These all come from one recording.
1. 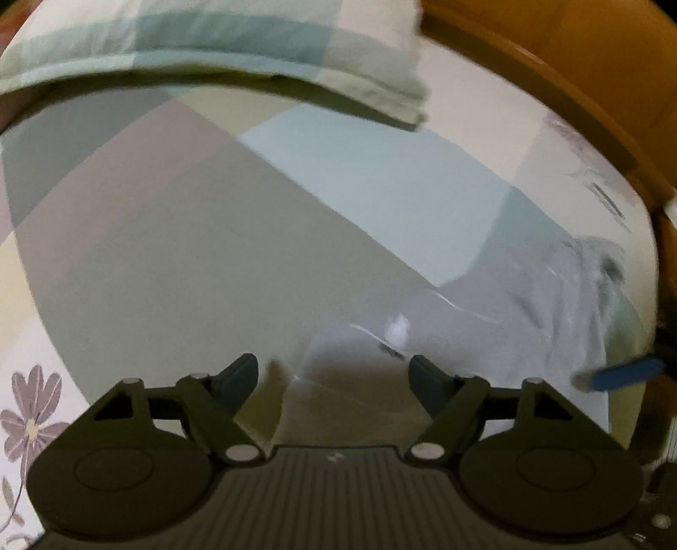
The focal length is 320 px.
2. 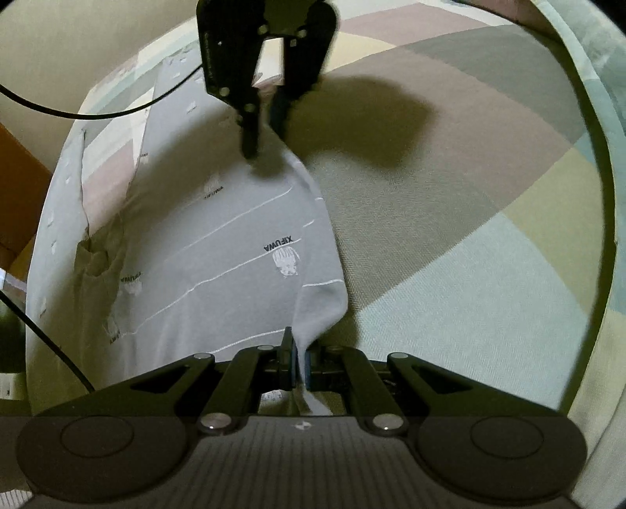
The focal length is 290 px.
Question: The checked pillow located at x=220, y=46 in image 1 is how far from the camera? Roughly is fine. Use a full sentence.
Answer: The depth of the checked pillow located at x=220, y=46 in image 1 is 246 mm.

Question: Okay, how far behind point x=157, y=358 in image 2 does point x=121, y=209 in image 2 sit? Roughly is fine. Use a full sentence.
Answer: Relative to the camera, point x=121, y=209 in image 2 is deeper than point x=157, y=358 in image 2 by 91 mm.

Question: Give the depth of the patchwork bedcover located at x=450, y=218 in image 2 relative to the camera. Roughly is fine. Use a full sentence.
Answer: From where the picture was taken, the patchwork bedcover located at x=450, y=218 in image 2 is about 156 mm away.

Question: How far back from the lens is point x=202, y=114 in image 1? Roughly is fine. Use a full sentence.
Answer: From the lens, point x=202, y=114 in image 1 is about 260 mm away.

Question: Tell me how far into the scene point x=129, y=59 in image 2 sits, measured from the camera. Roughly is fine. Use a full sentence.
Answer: Measured from the camera, point x=129, y=59 in image 2 is 839 mm away.

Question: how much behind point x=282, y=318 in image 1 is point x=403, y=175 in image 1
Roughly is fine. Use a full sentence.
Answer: From the camera, point x=403, y=175 in image 1 is more distant than point x=282, y=318 in image 1 by 66 mm.

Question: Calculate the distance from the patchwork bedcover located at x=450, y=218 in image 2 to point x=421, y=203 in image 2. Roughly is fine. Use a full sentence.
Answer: The straight-line distance between the patchwork bedcover located at x=450, y=218 in image 2 and point x=421, y=203 in image 2 is 20 mm.

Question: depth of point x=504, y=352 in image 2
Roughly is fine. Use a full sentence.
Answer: Point x=504, y=352 in image 2 has a depth from the camera of 116 mm.

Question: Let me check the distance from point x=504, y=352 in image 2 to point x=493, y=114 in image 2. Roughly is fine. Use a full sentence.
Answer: The distance separating point x=504, y=352 in image 2 and point x=493, y=114 in image 2 is roughly 189 mm.

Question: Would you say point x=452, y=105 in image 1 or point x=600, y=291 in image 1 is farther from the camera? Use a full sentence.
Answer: Depth comparison of point x=452, y=105 in image 1 and point x=600, y=291 in image 1: the farther is point x=452, y=105 in image 1.

